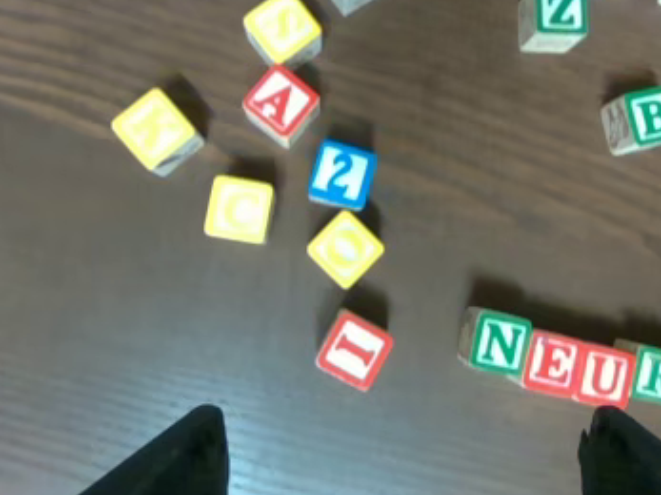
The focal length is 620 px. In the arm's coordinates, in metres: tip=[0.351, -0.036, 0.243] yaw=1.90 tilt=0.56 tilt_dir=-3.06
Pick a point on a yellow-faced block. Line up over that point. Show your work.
Yellow-faced block: at (343, 250)
Spot straight below the gripper: (330, 326)
Gap right in the image ≈ 0.006 m
Gap up in the image ≈ 0.038 m
Image right, in the arm's axes = (cos(yaw), sin(yaw)) = (cos(1.90), sin(1.90)) = (-0.323, 0.946)
Image up, in the arm's axes = (-sin(yaw), cos(yaw)) = (-0.946, -0.323)
Move = gap right × image right + gap up × image up = 0.006 × (-0.323, 0.946) + 0.038 × (-0.946, -0.323) = (-0.038, -0.007) m
Target = tip + move = (0.351, -0.036) + (-0.038, -0.007) = (0.313, -0.043) m
Distance to move = √((-0.038)² + (-0.007)²) = 0.039 m
Lined up to begin with (within 0.02 m)? 0.039 ≥ 0.02, so no
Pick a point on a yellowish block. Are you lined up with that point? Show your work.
Yellowish block: at (284, 31)
Spot straight below the gripper: (330, 326)
Gap right in the image ≈ -0.027 m
Gap up in the image ≈ 0.151 m
Image right, in the arm's axes = (cos(yaw), sin(yaw)) = (cos(1.90), sin(1.90)) = (-0.323, 0.946)
Image up, in the arm's axes = (-sin(yaw), cos(yaw)) = (-0.946, -0.323)
Move = gap right × image right + gap up × image up = -0.027 × (-0.323, 0.946) + 0.151 × (-0.946, -0.323) = (-0.134, -0.074) m
Target = tip + move = (0.351, -0.036) + (-0.134, -0.074) = (0.217, -0.110) m
Distance to move = √((-0.134)² + (-0.074)²) = 0.153 m
Lined up (within 0.02 m)? 0.153 ≥ 0.02, so no
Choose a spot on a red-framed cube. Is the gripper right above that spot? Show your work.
Red-framed cube: at (355, 347)
Spot straight below the gripper: (330, 326)
Gap right in the image ≈ 0.012 m
Gap up in the image ≈ -0.011 m
Image right, in the arm's axes = (cos(yaw), sin(yaw)) = (cos(1.90), sin(1.90)) = (-0.323, 0.946)
Image up, in the arm's axes = (-sin(yaw), cos(yaw)) = (-0.946, -0.323)
Move = gap right × image right + gap up × image up = 0.012 × (-0.323, 0.946) + (-0.011) × (-0.946, -0.323) = (0.007, 0.015) m
Target = tip + move = (0.351, -0.036) + (0.007, 0.015) = (0.358, -0.021) m
Distance to move = √(0.007² + 0.015²) = 0.017 m
Lined up (within 0.02 m)? 0.017 < 0.02, so yes
